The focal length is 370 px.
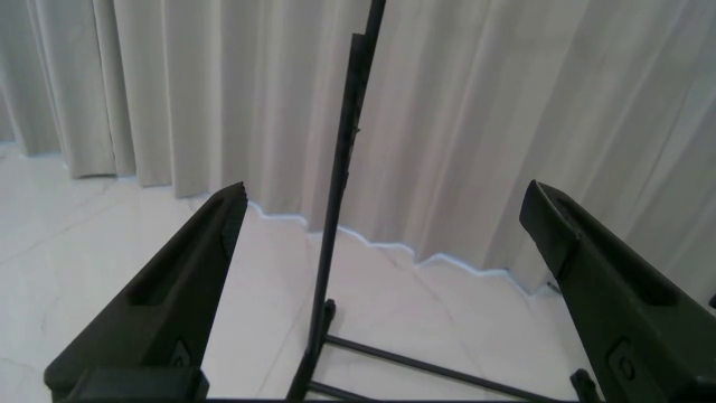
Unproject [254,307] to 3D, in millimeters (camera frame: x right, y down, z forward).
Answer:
(-284, 286, 1012)

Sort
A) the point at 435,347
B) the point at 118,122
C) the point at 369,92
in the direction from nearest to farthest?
the point at 435,347, the point at 369,92, the point at 118,122

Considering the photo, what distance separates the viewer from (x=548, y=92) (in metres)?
1.05

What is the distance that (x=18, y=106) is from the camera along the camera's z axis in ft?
4.53

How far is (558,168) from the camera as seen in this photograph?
1154 mm

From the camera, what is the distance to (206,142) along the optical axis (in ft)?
4.37

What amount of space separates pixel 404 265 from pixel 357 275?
0.20 m

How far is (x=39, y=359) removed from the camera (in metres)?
0.77

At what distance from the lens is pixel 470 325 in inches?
43.73

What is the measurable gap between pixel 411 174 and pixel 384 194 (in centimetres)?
11.9

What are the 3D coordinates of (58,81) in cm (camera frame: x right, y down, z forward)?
(-103.9, -43.1, 125.4)

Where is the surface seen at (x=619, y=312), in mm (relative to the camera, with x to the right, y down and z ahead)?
(98, 41, 136)

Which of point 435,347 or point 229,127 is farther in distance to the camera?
point 229,127

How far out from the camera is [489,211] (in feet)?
4.13

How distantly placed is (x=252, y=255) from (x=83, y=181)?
76.2 centimetres

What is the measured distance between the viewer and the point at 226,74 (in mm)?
1184

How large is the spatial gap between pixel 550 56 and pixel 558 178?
1.237 ft

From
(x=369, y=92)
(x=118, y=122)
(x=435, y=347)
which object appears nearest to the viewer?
(x=435, y=347)

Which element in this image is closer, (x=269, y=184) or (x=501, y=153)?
(x=501, y=153)

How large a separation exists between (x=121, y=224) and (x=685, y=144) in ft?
5.66

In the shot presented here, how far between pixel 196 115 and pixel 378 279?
856mm

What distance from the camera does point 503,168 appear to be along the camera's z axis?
1187mm

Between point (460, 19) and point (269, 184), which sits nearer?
point (460, 19)
